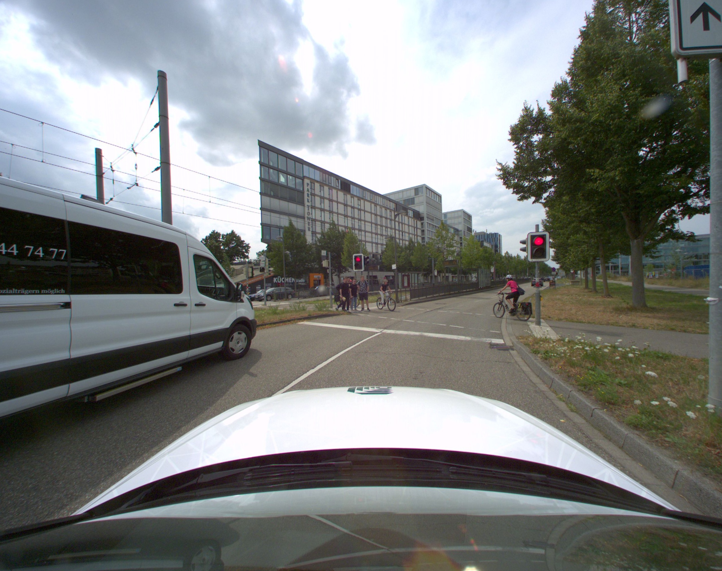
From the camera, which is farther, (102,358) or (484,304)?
(484,304)

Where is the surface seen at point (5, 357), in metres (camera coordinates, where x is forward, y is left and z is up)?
(2.26, 3.01, -0.61)

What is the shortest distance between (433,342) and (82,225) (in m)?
6.48

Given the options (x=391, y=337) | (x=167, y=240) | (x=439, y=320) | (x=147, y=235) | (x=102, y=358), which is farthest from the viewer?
(x=439, y=320)

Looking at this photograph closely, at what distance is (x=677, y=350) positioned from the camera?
5.72 meters

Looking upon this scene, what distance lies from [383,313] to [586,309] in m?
9.49

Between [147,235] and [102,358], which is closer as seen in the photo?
[102,358]

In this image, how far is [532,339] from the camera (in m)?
6.41

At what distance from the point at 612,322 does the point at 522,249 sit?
12.7 ft

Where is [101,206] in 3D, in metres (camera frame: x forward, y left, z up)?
(3.04, 2.98, 0.86)

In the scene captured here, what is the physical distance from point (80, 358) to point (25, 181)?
5.50 feet

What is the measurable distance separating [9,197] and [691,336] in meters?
12.3

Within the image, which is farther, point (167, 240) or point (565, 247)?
point (565, 247)

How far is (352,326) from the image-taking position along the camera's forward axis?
927 cm

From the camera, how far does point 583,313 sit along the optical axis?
11.4m

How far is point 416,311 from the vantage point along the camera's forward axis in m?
14.2

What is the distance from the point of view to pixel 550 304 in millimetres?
15482

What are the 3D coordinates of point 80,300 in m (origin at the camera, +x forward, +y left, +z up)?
(2.75, 2.91, -0.17)

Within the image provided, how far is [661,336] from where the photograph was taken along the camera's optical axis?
692 cm

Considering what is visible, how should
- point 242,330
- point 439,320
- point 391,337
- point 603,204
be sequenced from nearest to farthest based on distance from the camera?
point 242,330, point 391,337, point 439,320, point 603,204

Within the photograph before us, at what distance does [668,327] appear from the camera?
318 inches

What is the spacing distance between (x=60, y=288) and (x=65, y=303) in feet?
0.48

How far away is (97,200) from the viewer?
3.00 metres
